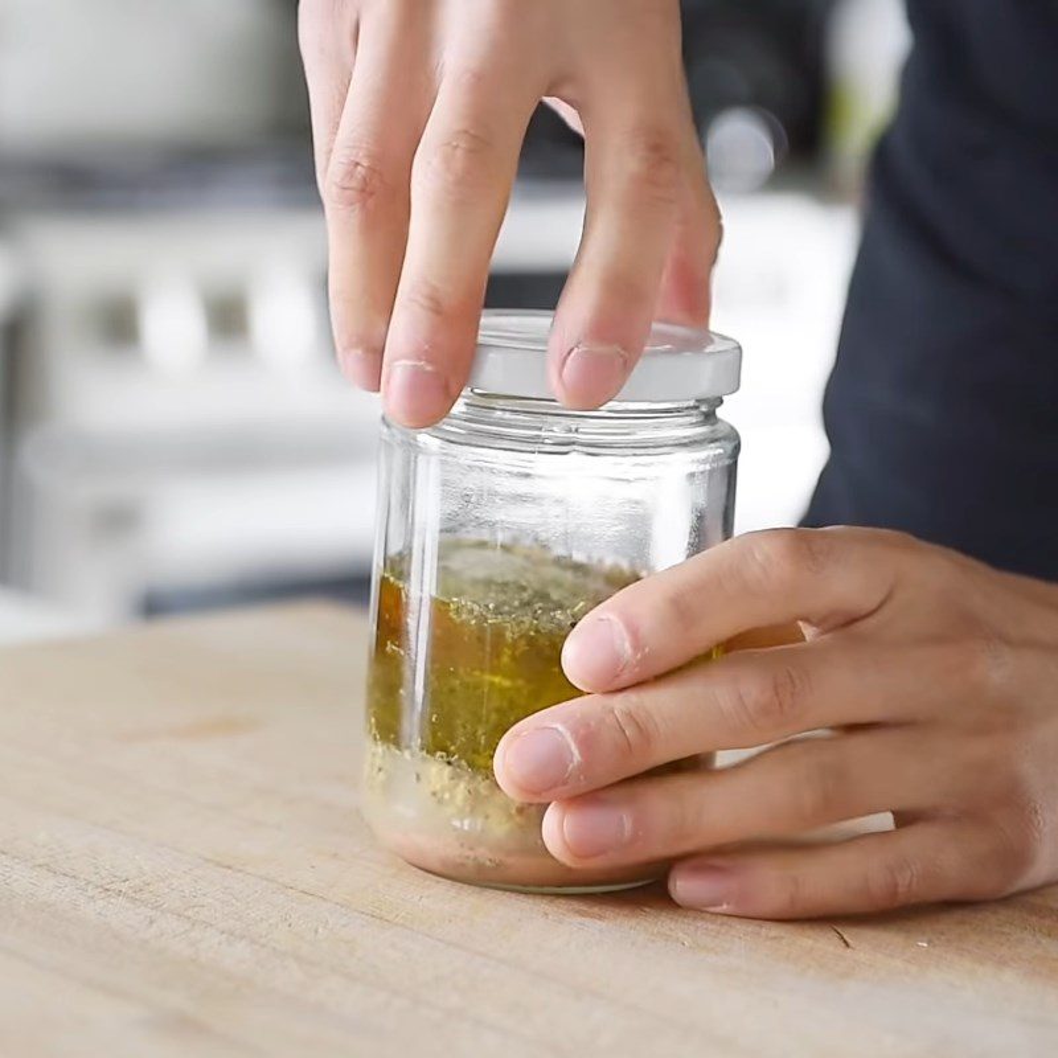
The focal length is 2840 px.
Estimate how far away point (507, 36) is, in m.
0.543
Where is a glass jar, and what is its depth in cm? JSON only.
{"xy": [521, 578], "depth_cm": 57.7}
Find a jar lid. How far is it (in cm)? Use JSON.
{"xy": [648, 381], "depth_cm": 55.4}
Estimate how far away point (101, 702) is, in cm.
69.8
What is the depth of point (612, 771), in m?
0.558
